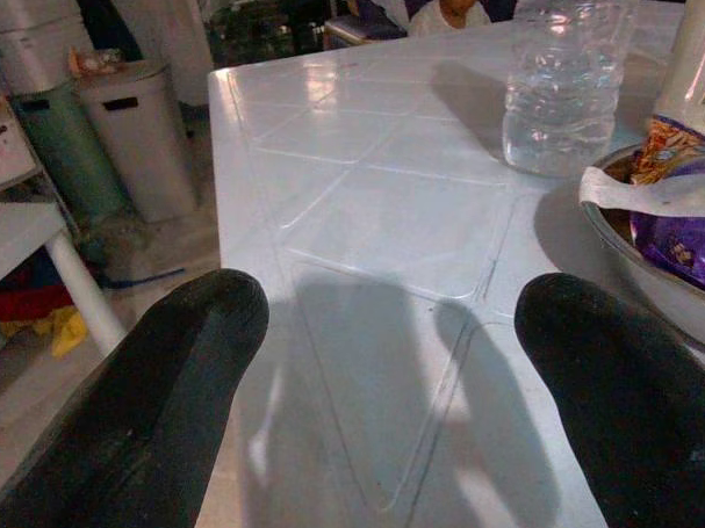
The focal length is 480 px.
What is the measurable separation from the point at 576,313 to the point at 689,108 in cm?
27.0

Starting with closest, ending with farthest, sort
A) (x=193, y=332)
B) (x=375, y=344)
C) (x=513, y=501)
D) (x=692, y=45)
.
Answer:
1. (x=193, y=332)
2. (x=513, y=501)
3. (x=375, y=344)
4. (x=692, y=45)

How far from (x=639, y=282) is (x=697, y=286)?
0.68 inches

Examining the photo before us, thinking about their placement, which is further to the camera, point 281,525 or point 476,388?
point 476,388

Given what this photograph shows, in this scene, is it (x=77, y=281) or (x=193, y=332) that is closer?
(x=193, y=332)

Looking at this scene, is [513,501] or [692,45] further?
[692,45]

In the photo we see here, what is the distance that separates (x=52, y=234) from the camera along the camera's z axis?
915 millimetres

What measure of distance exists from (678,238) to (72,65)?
176.7cm

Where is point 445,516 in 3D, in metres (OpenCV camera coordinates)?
(0.024, 0.066, 0.120)

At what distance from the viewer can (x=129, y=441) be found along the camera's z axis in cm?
5.8

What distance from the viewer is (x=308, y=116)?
43.1 centimetres

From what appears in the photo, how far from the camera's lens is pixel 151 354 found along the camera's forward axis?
69 mm

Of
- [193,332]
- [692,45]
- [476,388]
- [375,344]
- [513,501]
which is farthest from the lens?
[692,45]

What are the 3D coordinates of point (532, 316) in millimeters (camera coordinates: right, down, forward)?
(37, 11, 97)

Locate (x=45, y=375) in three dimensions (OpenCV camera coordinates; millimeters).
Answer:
(-703, 256, 1082)

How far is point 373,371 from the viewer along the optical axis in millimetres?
165

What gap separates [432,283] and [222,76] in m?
0.546

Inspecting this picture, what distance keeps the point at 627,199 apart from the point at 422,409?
121 mm

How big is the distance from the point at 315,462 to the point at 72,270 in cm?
99.5

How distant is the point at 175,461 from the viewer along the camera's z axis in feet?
0.215

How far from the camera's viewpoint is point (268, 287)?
0.213 meters

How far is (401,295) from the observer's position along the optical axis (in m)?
0.198

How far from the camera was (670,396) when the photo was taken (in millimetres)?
61
